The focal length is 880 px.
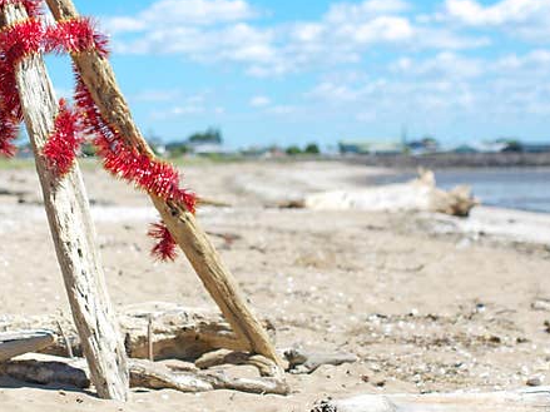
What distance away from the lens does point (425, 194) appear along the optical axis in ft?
80.2

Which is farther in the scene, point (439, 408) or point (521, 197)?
point (521, 197)

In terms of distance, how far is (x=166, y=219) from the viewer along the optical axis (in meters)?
5.94

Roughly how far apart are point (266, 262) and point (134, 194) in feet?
52.0

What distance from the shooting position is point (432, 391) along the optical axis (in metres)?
6.40

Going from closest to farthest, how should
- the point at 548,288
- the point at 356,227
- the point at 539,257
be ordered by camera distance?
the point at 548,288 → the point at 539,257 → the point at 356,227

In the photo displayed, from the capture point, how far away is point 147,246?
1270cm

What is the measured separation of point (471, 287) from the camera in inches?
443

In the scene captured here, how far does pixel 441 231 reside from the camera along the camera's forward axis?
18845 millimetres

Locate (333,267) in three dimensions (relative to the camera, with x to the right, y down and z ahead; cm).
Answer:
(79, 83, 1206)

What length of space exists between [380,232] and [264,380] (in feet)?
39.3

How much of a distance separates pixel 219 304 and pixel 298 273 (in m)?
5.14

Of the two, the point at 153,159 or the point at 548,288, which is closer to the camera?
the point at 153,159

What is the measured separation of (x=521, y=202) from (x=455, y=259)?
23668 millimetres

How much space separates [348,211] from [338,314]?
14409mm

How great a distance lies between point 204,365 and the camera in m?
6.53

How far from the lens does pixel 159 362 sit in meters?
6.12

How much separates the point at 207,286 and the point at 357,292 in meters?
4.40

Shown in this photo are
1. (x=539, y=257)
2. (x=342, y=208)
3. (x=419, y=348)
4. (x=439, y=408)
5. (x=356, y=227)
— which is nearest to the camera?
(x=439, y=408)

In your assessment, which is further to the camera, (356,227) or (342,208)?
(342,208)

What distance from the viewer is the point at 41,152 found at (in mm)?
5291

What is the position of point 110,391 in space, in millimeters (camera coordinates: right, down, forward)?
(-1005, 1138, 5311)

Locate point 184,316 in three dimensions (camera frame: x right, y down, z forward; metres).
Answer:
(-0.67, 0.82, 6.48)
